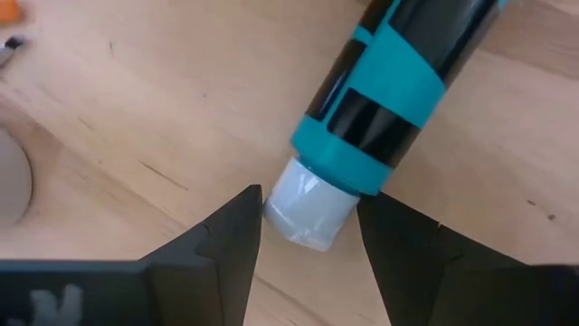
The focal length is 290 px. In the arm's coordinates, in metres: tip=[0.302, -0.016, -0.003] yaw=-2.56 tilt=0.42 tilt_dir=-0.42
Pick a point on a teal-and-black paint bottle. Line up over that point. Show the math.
Teal-and-black paint bottle: pixel (397, 62)
Where the gripper would land: (315, 214)
Offset right in the picture ≈ 0.025 m
Offset up in the picture ≈ 0.046 m
Picture right, in the arm's axes = (cos(yaw), sin(yaw)) = (cos(-2.56), sin(-2.56)) = (-0.836, -0.549)
Picture up, in the arm's axes = (-sin(yaw), cos(yaw)) = (0.549, -0.836)
Move = offset right * picture right + offset up * picture up = 0.025 * (-0.836, -0.549) + 0.046 * (0.549, -0.836) = (0.004, -0.052) m
Goal = tip + move = (0.302, -0.016) + (0.004, -0.052) = (0.306, -0.068) m
Distance to move = sqrt(0.004^2 + (-0.052)^2) = 0.052 m
Lined up before moving (within 0.02 m)? 0.052 >= 0.02, so no
